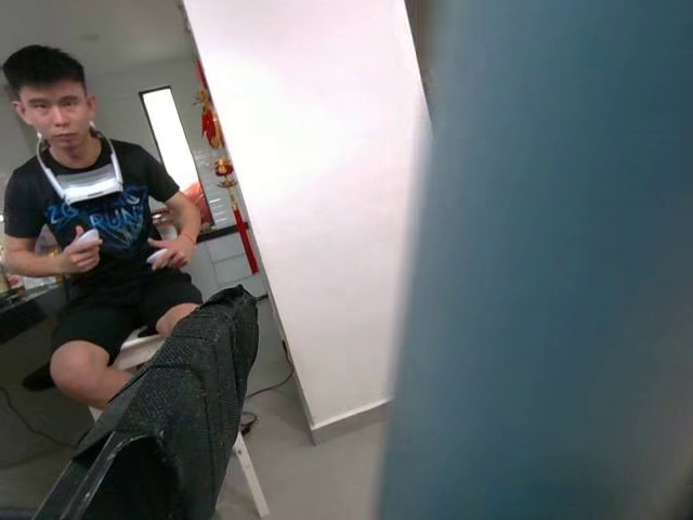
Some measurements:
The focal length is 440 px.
Relative to the camera, the spot at pixel x=188, y=412 sits at a depth of 6.9 centimeters.
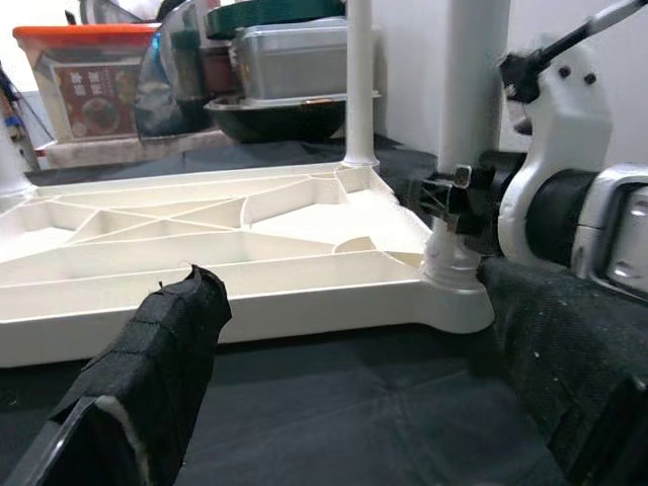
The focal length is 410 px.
Relative to the camera, the spot at pixel x=250, y=178 sits at a depth of 49.6 centimeters.
